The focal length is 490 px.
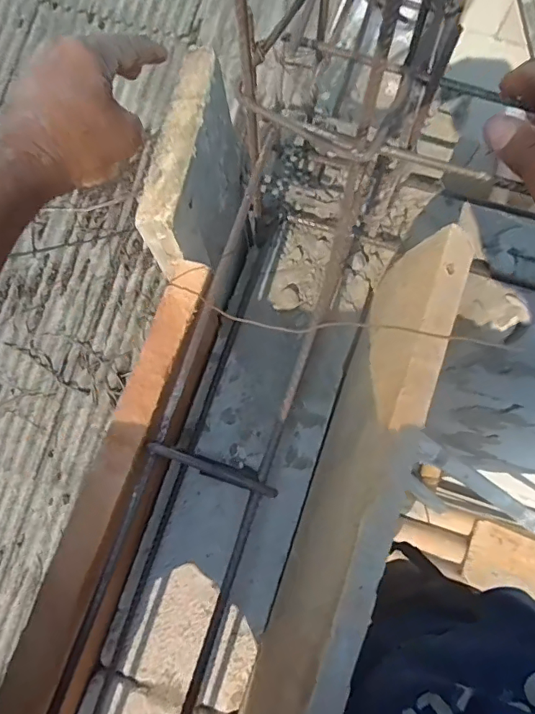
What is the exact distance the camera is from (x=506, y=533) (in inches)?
54.05

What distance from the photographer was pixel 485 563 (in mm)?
1372

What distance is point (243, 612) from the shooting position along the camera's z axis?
0.329 meters

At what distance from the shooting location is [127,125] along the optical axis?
0.994ft

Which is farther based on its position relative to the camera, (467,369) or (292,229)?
(467,369)

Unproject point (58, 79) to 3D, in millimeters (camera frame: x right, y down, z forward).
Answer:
(-119, -157, 277)

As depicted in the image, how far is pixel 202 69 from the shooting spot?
24.7 cm

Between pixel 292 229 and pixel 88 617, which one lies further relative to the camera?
pixel 292 229

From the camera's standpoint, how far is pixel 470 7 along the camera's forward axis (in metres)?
1.394

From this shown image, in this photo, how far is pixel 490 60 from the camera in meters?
1.475

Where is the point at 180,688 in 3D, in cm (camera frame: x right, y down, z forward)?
(-5.7, 21.7, 32.2)

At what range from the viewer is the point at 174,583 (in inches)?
13.21

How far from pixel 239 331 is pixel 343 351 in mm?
80

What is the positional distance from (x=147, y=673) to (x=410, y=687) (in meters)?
0.170

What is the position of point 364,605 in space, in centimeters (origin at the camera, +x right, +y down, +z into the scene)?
(4.4, 11.2, 22.3)

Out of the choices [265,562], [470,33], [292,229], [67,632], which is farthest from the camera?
[470,33]

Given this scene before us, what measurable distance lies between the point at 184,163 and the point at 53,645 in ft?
0.727

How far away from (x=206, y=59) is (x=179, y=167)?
62mm

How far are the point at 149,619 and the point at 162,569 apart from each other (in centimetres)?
3.3

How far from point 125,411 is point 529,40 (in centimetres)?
167.1

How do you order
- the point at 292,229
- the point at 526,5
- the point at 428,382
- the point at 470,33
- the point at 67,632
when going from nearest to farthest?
the point at 67,632, the point at 428,382, the point at 292,229, the point at 526,5, the point at 470,33

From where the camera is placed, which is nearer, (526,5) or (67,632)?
(67,632)

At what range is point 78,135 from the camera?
0.279m
